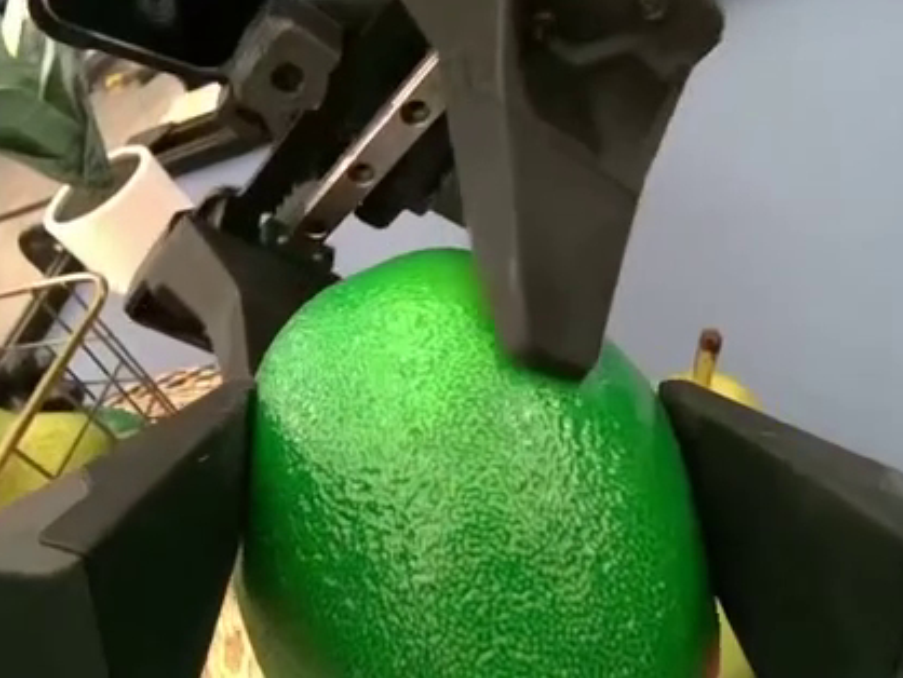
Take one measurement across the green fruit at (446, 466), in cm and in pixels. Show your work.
Physical size ~ 5.5 cm
Opposite edges: (253, 466), (681, 466)
Apparent size = 681 - 253 = 428 px
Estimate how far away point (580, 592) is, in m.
0.075
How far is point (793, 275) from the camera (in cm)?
29.6
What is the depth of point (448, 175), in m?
0.175
